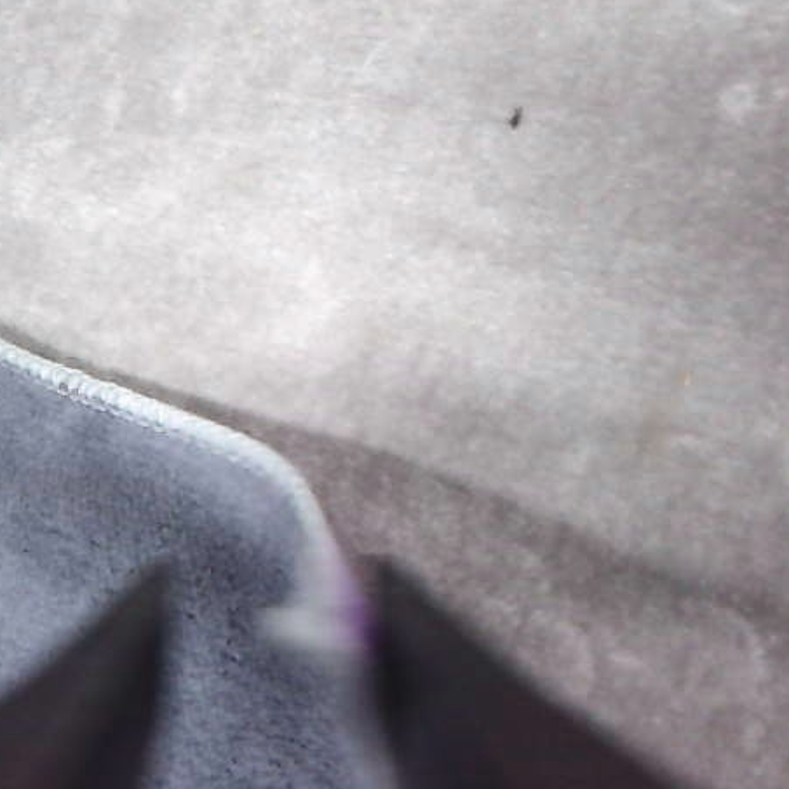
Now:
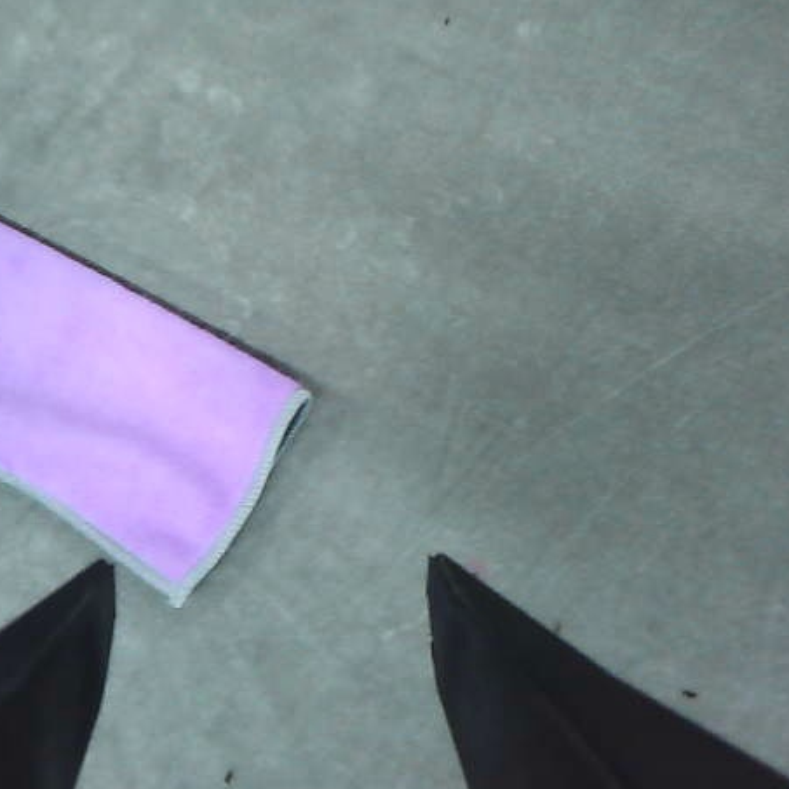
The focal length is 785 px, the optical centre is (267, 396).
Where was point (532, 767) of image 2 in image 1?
on the gripper
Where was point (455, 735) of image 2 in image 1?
on the gripper
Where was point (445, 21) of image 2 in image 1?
[505, 120]
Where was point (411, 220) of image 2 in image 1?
hidden
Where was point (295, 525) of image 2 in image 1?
out of view
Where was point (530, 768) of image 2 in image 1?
on the gripper
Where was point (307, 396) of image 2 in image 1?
out of view
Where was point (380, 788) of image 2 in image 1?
out of view
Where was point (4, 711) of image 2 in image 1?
on the gripper
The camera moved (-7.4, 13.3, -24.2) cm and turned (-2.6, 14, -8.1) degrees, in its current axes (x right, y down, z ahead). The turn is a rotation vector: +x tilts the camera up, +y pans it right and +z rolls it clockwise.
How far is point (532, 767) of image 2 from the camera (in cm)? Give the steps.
Match in image 1: it moves with the camera, so can't triangulate
Estimated depth ≈ 8.5 cm
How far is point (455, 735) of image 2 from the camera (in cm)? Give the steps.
Match in image 1: it moves with the camera, so can't triangulate
Estimated depth ≈ 10.7 cm
